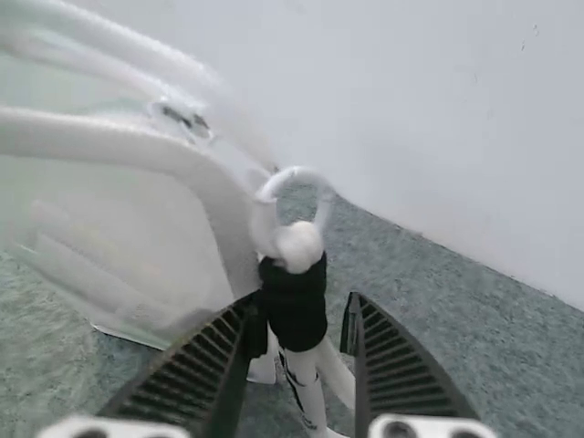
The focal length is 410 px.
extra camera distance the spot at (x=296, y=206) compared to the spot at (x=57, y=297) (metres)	0.133
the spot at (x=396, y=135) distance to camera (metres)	0.382
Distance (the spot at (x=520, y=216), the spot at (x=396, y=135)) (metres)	0.127
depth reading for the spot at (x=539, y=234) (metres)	0.341
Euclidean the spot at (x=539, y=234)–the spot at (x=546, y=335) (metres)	0.083
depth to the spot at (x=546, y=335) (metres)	0.307
